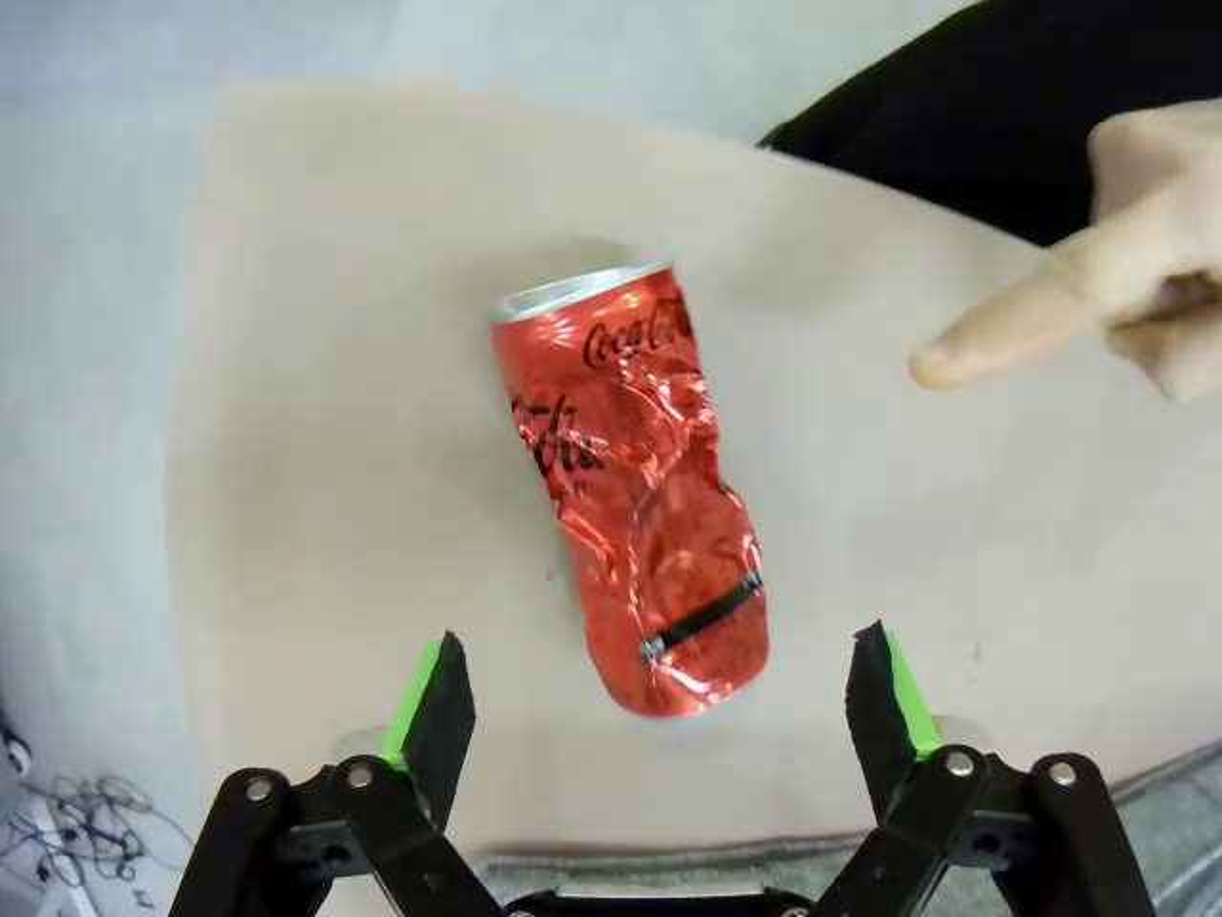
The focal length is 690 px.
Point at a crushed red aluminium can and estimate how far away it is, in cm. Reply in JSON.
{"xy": [596, 348], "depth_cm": 15.9}
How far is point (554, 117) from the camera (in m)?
0.185
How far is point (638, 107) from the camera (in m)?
0.988
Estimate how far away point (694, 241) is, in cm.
20.3
